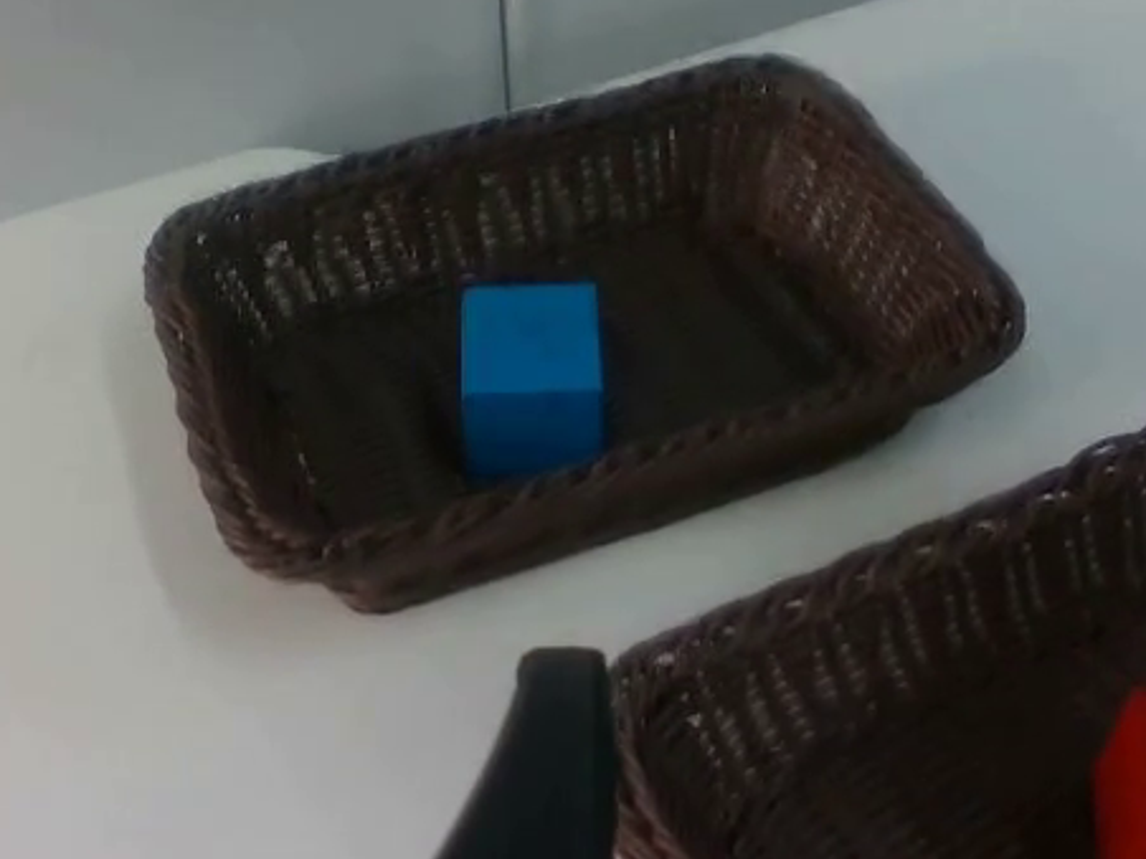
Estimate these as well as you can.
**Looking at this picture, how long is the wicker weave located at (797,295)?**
11.5 inches

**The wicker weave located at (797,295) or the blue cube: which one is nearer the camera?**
the blue cube

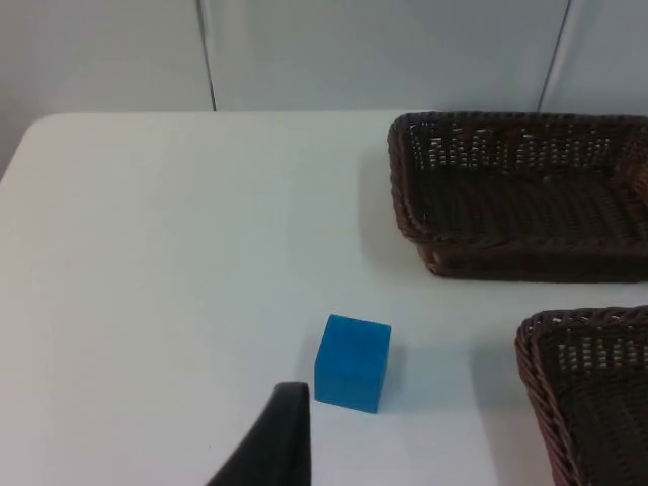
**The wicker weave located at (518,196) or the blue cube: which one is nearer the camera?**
the blue cube

